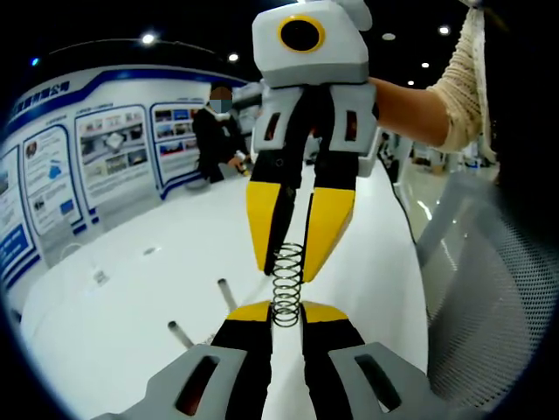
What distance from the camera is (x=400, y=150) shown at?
103.9cm

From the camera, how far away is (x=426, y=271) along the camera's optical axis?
0.251 meters

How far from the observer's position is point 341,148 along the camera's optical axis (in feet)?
0.297

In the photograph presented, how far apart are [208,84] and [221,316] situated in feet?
10.512

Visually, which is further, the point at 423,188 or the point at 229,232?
the point at 423,188

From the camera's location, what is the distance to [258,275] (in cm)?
29.3

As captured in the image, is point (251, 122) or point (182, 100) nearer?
point (182, 100)

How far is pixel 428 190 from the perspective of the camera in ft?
8.673

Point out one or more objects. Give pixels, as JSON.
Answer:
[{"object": "spring", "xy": [287, 283]}]

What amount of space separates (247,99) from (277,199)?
3030mm

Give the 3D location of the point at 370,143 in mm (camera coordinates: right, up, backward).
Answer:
(48, 39, -87)

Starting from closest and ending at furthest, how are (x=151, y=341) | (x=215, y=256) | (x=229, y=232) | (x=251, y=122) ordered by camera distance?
(x=151, y=341) < (x=215, y=256) < (x=229, y=232) < (x=251, y=122)

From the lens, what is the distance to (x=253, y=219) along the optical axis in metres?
0.097

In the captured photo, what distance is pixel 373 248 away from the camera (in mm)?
312

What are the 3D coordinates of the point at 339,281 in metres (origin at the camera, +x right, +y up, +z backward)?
(0.084, -0.098, -0.253)

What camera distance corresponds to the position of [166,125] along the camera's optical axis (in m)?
1.842

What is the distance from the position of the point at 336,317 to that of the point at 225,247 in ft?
1.149

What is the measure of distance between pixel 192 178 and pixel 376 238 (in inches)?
99.51
